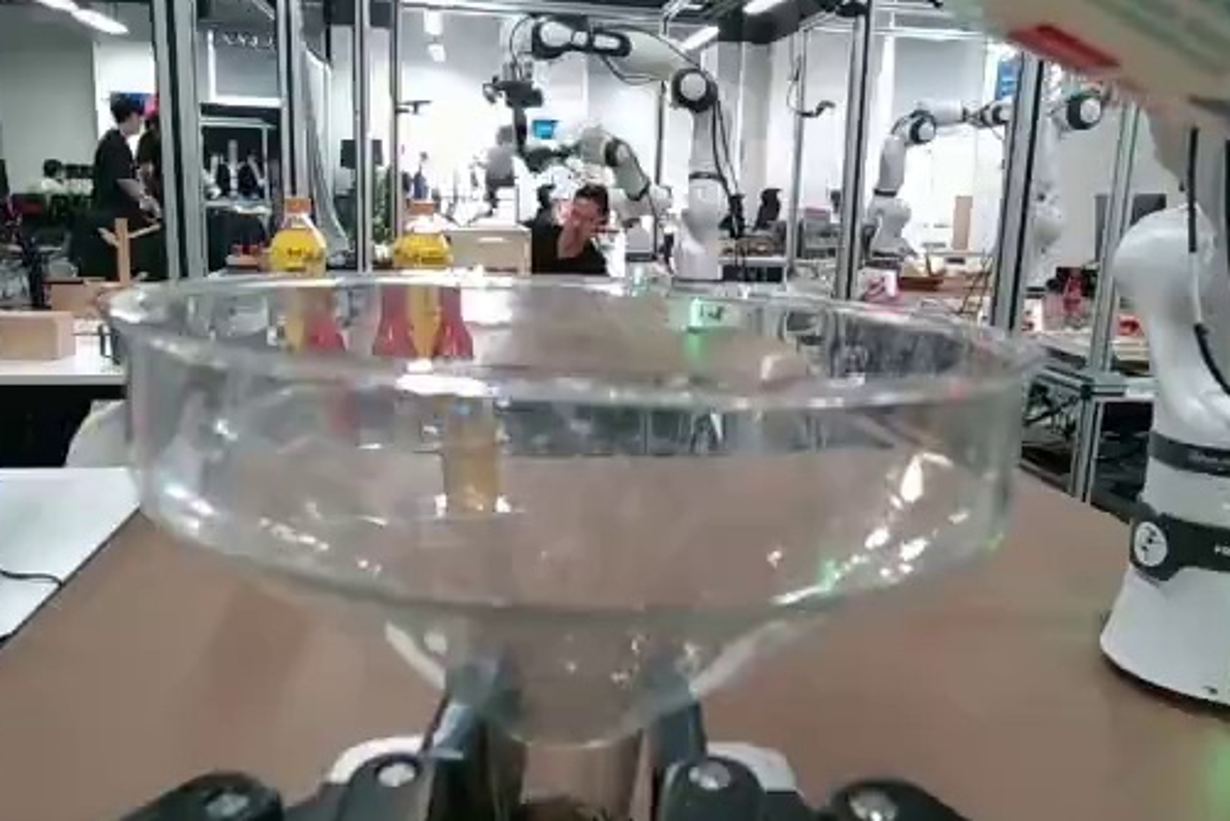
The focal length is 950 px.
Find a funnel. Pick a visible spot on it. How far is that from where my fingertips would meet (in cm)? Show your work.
Where the fingertips would meet: at (583, 697), depth ≈ 15.6 cm
Funnel: at (594, 496), depth ≈ 9.7 cm
Ahead = object depth - fingertip depth = 9.7 - 15.6 = -5.9 cm
Right of the fingertips ≈ 0.4 cm
Down from the fingertips ≈ -4.0 cm
Total distance = √(ahead² + right² + down²) = √((-5.9)² + 0.4² + (-4.0)²) = 7.1 cm
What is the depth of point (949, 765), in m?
0.670
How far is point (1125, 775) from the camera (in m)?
0.663
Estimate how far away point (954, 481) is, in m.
0.105
